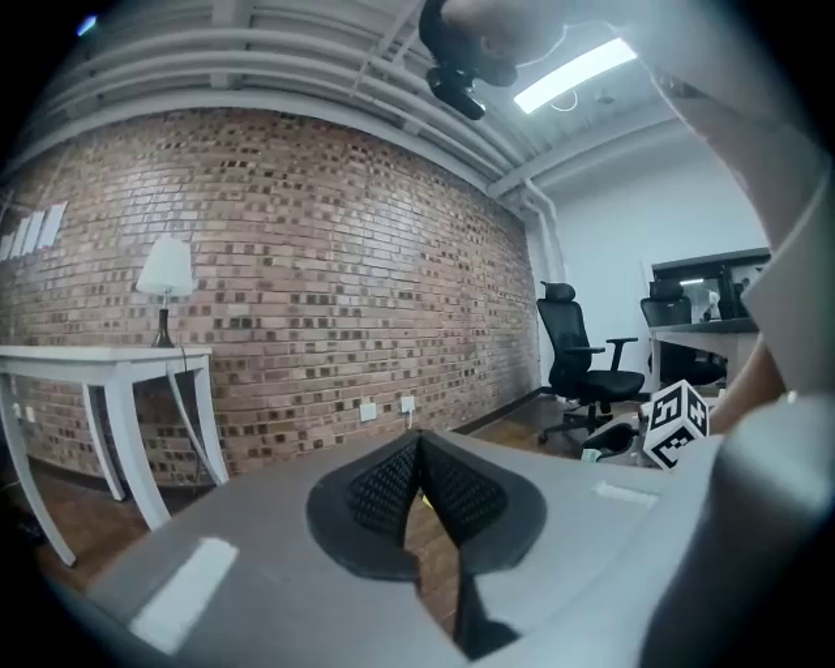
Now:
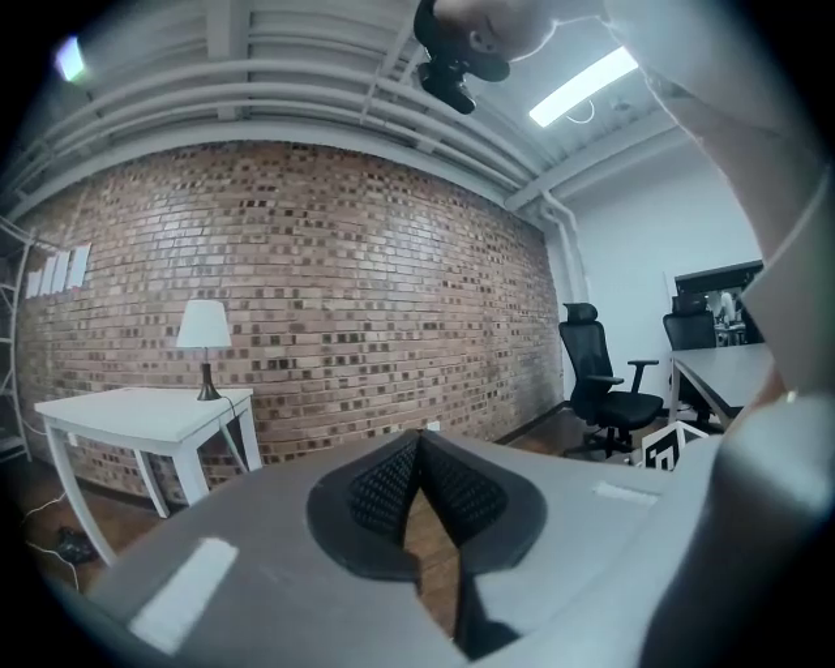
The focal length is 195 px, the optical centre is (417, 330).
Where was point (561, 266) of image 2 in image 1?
[540, 254]
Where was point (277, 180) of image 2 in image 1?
[260, 144]
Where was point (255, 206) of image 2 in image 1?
[235, 166]
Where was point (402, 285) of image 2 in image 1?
[378, 251]
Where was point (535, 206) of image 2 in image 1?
[516, 195]
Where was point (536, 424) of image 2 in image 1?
[514, 407]
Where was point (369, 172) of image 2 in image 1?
[354, 144]
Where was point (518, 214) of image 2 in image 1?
[499, 201]
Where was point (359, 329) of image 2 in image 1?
[330, 291]
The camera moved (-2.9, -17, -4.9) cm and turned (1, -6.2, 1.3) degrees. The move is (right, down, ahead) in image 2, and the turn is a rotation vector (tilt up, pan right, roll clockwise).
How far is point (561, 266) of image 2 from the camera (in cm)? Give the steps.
In image 1: (540, 254)
Lens distortion: too large to triangulate
Depth ≈ 213.9 cm
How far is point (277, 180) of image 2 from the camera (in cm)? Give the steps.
In image 1: (260, 144)
Lens distortion: too large to triangulate
Depth ≈ 87.2 cm
